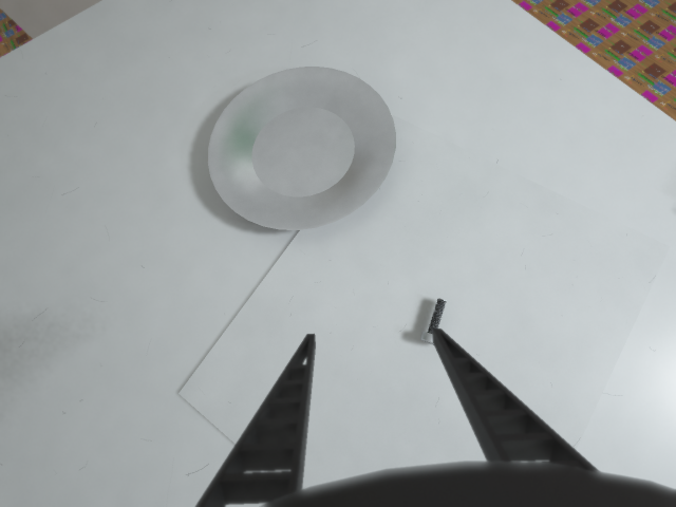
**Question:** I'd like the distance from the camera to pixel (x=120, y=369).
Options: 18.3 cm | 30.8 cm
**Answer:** 30.8 cm

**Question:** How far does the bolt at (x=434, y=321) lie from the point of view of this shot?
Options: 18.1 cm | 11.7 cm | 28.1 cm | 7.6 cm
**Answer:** 28.1 cm

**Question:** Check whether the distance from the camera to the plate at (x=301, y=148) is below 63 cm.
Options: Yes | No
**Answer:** Yes

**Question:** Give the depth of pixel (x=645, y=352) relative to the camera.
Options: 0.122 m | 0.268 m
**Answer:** 0.268 m

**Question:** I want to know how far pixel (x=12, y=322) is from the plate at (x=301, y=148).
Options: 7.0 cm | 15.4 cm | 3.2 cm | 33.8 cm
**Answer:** 33.8 cm

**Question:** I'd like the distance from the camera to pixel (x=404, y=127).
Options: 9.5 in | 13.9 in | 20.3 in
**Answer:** 13.9 in

